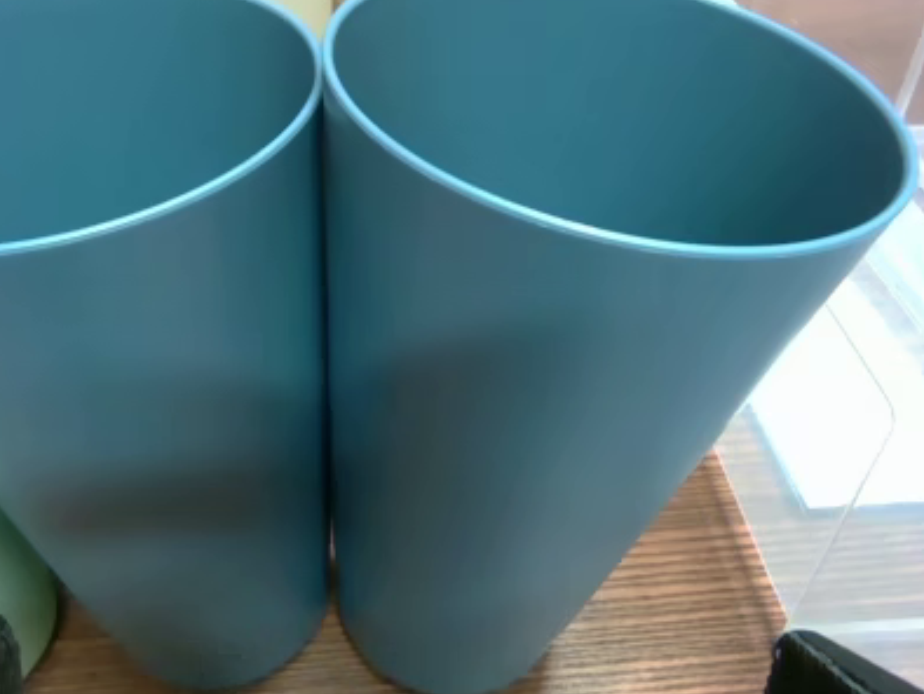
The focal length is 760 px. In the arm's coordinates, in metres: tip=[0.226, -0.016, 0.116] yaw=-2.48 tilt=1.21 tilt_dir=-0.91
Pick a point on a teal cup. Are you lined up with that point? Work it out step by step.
Teal cup: at (622, 172)
Spot straight below the gripper: below the image
Error right in the image: about 0.048 m
Error up in the image: about 0.104 m
Image right, in the arm's axes = (cos(yaw), sin(yaw)) = (cos(-2.48), sin(-2.48)) = (-0.789, -0.614)
Image up, in the arm's axes = (-sin(yaw), cos(yaw)) = (0.614, -0.789)
Move = error right * image right + error up * image up = 0.048 * (-0.789, -0.614) + 0.104 * (0.614, -0.789) = (0.026, -0.112) m
Goal = tip + move = (0.226, -0.016) + (0.026, -0.112) = (0.252, -0.128) m
Length of the move = sqrt(0.026^2 + (-0.112)^2) = 0.115 m
Lined up (within 0.02 m)? 0.115 >= 0.02, so no
